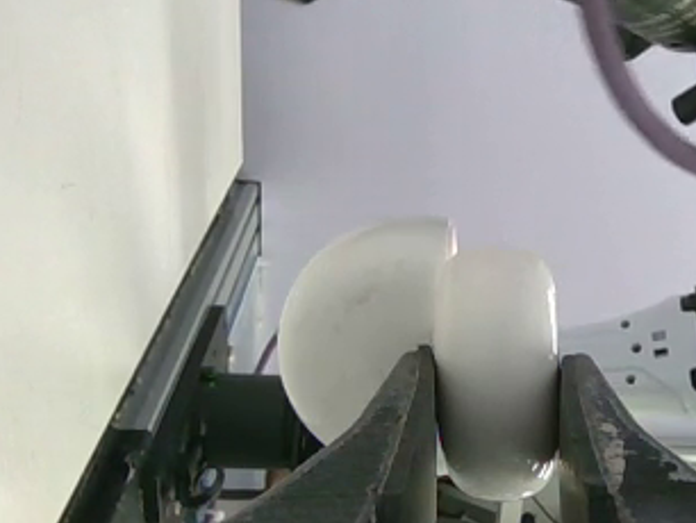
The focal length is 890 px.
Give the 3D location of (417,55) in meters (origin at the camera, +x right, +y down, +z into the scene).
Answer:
(0.063, -0.186, 0.800)

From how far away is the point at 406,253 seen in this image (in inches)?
6.03

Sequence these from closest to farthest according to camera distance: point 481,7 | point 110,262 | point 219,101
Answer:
1. point 110,262
2. point 219,101
3. point 481,7

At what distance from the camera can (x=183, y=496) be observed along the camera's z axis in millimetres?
562

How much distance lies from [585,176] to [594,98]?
0.08 m

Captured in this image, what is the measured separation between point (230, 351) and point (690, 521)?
0.65 m

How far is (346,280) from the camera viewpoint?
0.15 meters

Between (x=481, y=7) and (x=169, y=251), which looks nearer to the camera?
(x=169, y=251)

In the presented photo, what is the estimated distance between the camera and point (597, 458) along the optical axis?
0.09 meters

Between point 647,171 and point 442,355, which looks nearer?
point 442,355

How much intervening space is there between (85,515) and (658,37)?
32.9 cm

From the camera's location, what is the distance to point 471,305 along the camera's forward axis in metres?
0.14

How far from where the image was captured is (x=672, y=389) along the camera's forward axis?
1.487ft

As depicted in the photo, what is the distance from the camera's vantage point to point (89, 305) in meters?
0.42

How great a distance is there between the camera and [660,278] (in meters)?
0.89

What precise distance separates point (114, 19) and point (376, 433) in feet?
1.19

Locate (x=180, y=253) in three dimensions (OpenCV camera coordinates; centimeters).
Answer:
(-10.3, -0.5, 59.4)

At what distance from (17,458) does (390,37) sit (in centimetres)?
54.3

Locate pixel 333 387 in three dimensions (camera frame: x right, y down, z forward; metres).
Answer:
(-0.002, 0.021, 0.155)

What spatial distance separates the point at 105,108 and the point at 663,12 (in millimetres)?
276

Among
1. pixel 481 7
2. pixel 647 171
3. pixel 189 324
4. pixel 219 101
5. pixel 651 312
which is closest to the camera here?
pixel 651 312

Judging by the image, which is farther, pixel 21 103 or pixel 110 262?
pixel 110 262

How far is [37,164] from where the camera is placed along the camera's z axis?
351 millimetres
